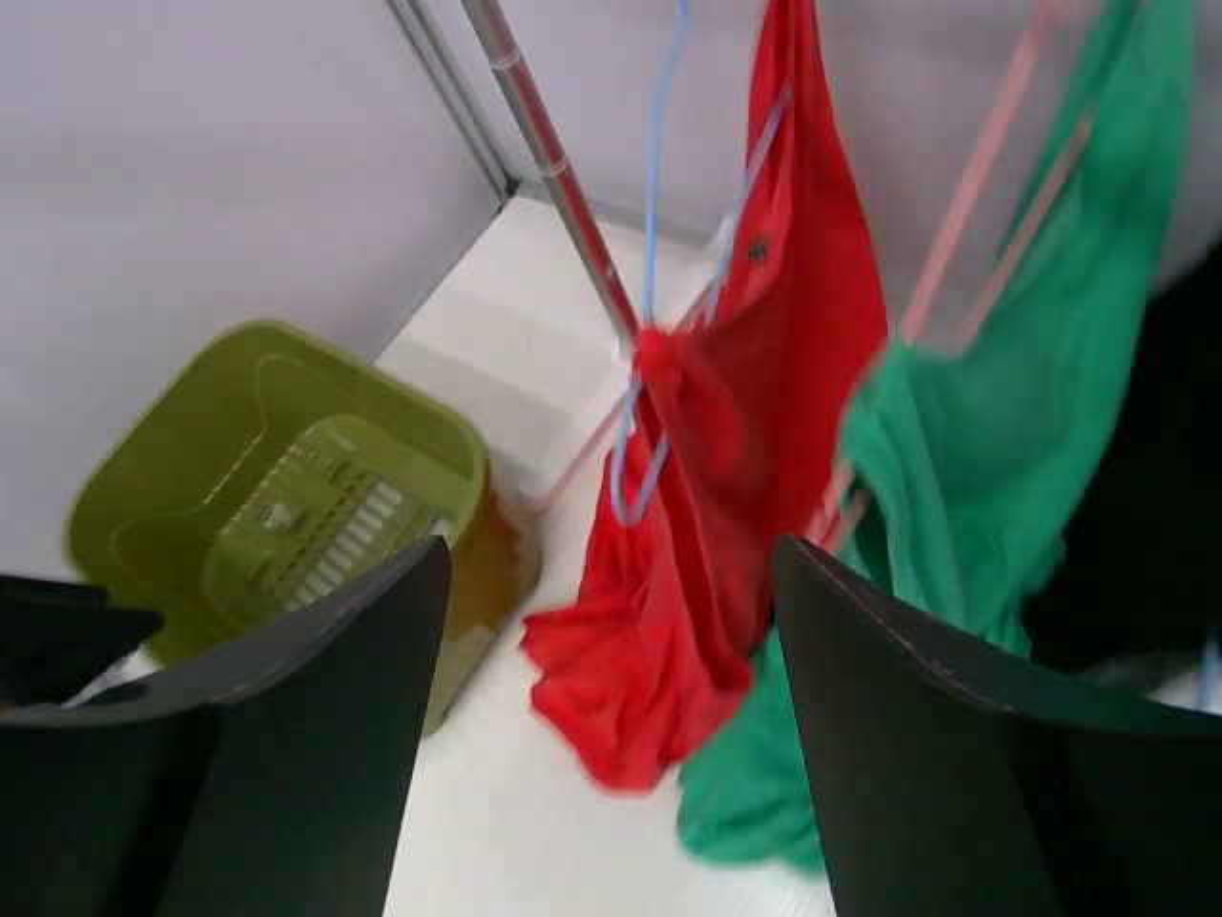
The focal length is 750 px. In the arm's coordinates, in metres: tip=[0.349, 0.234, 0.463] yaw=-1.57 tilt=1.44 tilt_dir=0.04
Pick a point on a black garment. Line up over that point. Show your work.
Black garment: pixel (1135, 583)
Spot straight below the gripper: (784, 810)
Error right in the picture ≈ 0.197 m
Error up in the picture ≈ 0.084 m
Picture right, in the arm's axes = (cos(yaw), sin(yaw)) = (cos(-1.57), sin(-1.57)) = (0.001, -1.000)
Picture up, in the arm's axes = (-sin(yaw), cos(yaw)) = (1.000, 0.001)
Move = error right * picture right + error up * picture up = 0.197 * (0.001, -1.000) + 0.084 * (1.000, 0.001) = (0.084, -0.197) m
Goal = tip + move = (0.349, 0.234) + (0.084, -0.197) = (0.433, 0.037) m
Length of the move = sqrt(0.084^2 + (-0.197)^2) = 0.214 m
Lined up before moving (within 0.02 m)? 0.214 >= 0.02, so no
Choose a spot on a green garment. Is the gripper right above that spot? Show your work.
Green garment: pixel (978, 447)
Spot straight below the gripper: (784, 810)
Error right in the picture ≈ 0.134 m
Error up in the picture ≈ 0.155 m
Picture right, in the arm's axes = (cos(yaw), sin(yaw)) = (cos(-1.57), sin(-1.57)) = (0.001, -1.000)
Picture up, in the arm's axes = (-sin(yaw), cos(yaw)) = (1.000, 0.001)
Move = error right * picture right + error up * picture up = 0.134 * (0.001, -1.000) + 0.155 * (1.000, 0.001) = (0.155, -0.134) m
Goal = tip + move = (0.349, 0.234) + (0.155, -0.134) = (0.504, 0.100) m
Length of the move = sqrt(0.155^2 + (-0.134)^2) = 0.205 m
Lined up (within 0.02 m)? 0.205 >= 0.02, so no
